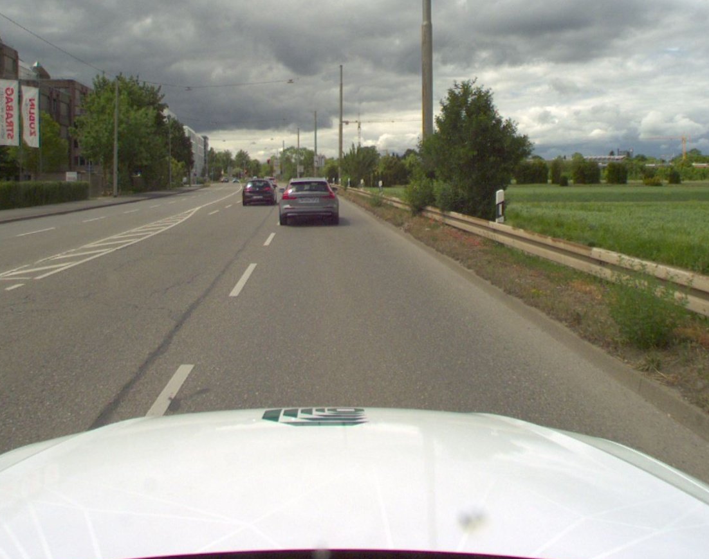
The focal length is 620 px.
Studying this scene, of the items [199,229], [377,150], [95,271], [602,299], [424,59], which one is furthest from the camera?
[377,150]

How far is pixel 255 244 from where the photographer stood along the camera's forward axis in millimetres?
13962

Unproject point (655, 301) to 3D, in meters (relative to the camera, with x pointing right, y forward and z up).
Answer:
(2.22, 4.95, -0.13)

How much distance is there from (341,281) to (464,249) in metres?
2.48

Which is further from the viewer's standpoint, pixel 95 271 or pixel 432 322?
pixel 95 271

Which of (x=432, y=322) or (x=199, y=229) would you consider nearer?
(x=432, y=322)

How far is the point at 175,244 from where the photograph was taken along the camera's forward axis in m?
14.1

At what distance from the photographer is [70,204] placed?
123ft

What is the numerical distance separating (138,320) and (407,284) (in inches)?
147

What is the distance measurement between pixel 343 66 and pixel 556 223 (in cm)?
2967

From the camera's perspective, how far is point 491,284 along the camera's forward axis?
8193 mm

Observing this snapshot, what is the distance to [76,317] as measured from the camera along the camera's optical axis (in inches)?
270

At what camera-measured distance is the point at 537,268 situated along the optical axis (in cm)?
842

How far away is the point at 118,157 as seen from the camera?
53.3 meters

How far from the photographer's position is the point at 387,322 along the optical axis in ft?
21.9

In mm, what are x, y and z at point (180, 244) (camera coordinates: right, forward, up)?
(-4022, 14128, 795)

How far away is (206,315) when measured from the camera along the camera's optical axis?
6860mm

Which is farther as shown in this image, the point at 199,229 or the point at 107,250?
the point at 199,229

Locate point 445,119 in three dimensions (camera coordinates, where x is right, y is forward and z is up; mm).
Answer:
(2019, 13781, 3540)

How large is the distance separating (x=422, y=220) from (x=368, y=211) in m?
8.13

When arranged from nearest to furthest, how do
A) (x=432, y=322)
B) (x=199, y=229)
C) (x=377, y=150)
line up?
1. (x=432, y=322)
2. (x=199, y=229)
3. (x=377, y=150)

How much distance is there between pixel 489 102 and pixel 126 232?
10.4 meters

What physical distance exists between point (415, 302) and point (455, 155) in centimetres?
687
